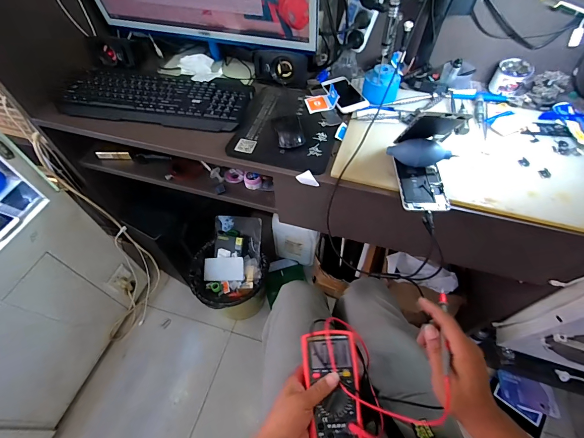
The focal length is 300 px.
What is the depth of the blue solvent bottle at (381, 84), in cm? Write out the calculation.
Edges: (379, 64), (379, 104)
Actual size ≈ 8.8 cm
Apparent size = 104 − 64 = 40 px
Depth = focal length × actual size / apparent size = 300 × 8.8 / 40 = 66.0 cm
